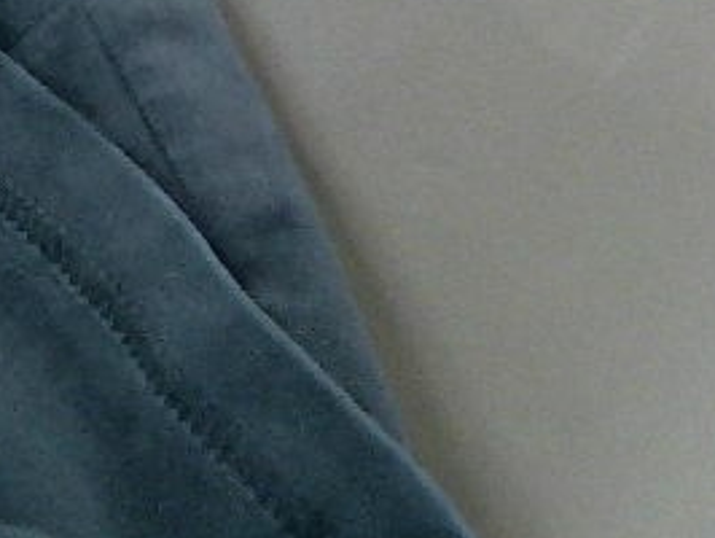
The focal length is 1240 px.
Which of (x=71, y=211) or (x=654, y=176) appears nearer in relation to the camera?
(x=71, y=211)

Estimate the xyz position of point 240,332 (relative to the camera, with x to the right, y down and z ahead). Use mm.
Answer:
(-18, 10, 197)

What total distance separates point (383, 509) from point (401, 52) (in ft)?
0.256

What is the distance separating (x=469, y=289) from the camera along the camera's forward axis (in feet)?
0.731

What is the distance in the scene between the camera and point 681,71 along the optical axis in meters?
0.219

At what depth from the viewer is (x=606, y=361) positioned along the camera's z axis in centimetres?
22.4

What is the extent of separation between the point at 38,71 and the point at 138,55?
1.7 cm

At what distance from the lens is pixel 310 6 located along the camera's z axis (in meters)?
0.218

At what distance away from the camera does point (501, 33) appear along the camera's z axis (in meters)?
0.218

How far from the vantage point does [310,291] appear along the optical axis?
0.211 meters

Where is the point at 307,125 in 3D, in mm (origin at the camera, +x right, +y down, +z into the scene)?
(-9, -26, 220)

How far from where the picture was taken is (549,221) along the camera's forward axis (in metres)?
0.221

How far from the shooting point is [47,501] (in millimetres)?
195

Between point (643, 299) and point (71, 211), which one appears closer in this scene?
point (71, 211)

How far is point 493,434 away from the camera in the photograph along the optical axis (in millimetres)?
225

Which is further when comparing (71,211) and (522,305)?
(522,305)

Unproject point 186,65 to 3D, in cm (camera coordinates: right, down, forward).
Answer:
(-2.9, -3.5, 21.0)

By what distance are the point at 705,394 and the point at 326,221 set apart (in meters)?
0.071

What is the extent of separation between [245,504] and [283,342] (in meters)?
0.025

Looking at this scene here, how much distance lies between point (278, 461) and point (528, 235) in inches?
2.38

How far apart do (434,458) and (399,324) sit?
0.024 meters
